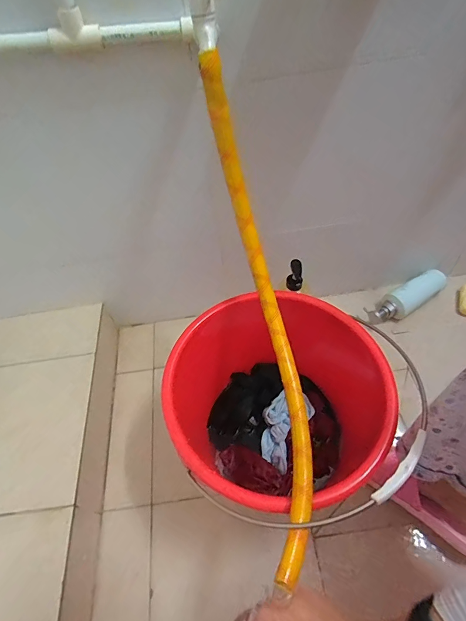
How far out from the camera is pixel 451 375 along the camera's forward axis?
85.0cm

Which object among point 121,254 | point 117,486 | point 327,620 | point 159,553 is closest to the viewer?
point 327,620

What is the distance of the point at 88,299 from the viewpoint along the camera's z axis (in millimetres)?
883

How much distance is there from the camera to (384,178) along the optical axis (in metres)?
0.907

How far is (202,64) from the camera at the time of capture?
39.6cm

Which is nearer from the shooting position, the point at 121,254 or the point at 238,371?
the point at 238,371

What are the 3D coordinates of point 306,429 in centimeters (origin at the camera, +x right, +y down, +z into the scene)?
(9.3, 15.3, 45.3)

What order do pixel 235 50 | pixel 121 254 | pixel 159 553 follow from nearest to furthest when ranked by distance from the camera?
1. pixel 235 50
2. pixel 159 553
3. pixel 121 254

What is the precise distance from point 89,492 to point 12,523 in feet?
0.448

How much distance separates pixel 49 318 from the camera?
0.859 m

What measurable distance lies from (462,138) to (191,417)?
0.785m

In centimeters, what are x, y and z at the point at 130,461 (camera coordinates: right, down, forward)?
(-21.8, 32.0, 75.3)

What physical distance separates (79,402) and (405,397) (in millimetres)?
699

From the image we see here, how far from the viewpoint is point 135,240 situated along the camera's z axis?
2.619 feet

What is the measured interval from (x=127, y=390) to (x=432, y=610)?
0.687 metres

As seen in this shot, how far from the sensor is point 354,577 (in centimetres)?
61.6

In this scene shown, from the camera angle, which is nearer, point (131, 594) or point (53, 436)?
point (131, 594)

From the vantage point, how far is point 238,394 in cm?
71.7

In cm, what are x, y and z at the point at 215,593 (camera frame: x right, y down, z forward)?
(-3.0, 48.5, 60.8)

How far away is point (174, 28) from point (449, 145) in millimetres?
622

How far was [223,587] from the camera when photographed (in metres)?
0.610

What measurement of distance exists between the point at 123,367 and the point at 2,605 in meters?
0.473
